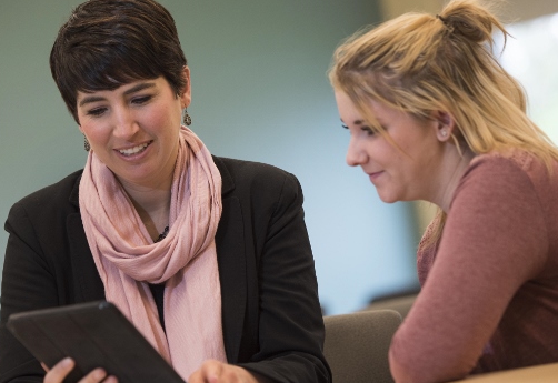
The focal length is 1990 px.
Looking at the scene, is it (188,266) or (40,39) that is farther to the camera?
(40,39)

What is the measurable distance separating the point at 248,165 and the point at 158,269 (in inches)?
19.2

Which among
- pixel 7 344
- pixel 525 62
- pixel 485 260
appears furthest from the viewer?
pixel 525 62

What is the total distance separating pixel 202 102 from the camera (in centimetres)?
1082

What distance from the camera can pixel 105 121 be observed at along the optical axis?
4.01 metres

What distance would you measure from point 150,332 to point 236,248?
0.94ft

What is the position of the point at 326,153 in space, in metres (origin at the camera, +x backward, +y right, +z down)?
(-11.04, 0.26, -0.21)

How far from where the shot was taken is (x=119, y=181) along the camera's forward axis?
438 cm

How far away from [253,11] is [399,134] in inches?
308

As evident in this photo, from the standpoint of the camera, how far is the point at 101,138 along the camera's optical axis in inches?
159

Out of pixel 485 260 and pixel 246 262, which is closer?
pixel 485 260

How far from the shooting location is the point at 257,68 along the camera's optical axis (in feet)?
36.1

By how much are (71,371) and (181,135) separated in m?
1.46

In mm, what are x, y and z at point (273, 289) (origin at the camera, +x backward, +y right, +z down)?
(-4099, -10, 202)

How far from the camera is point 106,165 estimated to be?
4.30 metres

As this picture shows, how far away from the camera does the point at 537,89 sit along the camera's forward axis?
1024 centimetres

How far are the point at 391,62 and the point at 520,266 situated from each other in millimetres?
561

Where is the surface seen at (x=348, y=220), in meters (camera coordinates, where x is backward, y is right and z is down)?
(-11.06, 0.39, 0.16)

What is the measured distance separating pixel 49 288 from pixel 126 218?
8.9 inches

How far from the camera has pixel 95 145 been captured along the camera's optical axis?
4089mm

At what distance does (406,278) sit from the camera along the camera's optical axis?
11168mm

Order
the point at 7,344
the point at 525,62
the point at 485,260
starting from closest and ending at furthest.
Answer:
1. the point at 485,260
2. the point at 7,344
3. the point at 525,62
